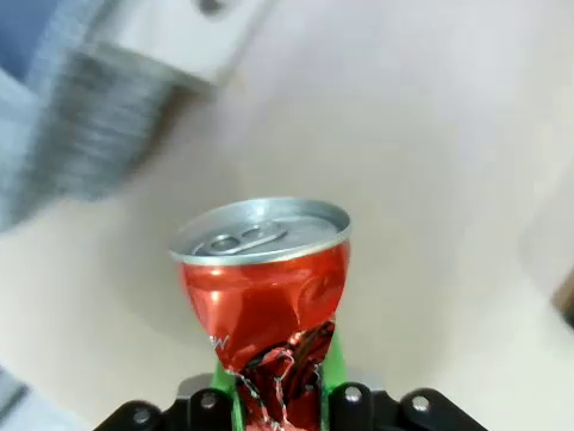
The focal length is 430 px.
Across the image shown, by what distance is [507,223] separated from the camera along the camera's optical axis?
0.194 metres

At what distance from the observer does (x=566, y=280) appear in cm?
20.1

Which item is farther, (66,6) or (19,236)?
(19,236)

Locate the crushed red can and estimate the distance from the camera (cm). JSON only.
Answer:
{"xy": [264, 292], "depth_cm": 10.9}

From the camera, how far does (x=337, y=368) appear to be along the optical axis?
11.4 cm

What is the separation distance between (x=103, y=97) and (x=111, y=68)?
0.035 ft

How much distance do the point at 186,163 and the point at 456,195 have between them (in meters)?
0.124

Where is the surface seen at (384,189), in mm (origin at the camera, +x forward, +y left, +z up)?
(191, -43, 12)

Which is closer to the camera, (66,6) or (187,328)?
(66,6)

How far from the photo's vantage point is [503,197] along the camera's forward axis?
19.0 cm

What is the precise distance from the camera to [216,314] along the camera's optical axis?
0.361ft

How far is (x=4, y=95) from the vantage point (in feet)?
0.557

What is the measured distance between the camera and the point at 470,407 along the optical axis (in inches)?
8.87

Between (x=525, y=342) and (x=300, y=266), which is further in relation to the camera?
(x=525, y=342)

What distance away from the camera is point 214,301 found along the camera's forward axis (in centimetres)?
10.9

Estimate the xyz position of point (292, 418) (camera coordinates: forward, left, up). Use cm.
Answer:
(11.4, -0.2, -5.7)

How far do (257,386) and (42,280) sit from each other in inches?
6.25

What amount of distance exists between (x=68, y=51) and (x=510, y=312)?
227 mm
